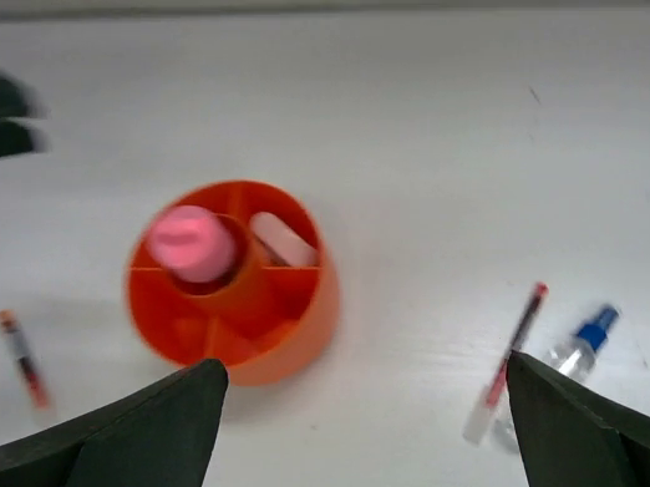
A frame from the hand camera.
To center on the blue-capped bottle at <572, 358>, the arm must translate right.
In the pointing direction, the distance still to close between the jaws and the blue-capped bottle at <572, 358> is one hundred thirty-seven millimetres.
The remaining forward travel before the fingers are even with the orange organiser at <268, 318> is one hundred fifty millimetres.
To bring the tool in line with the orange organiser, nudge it left.
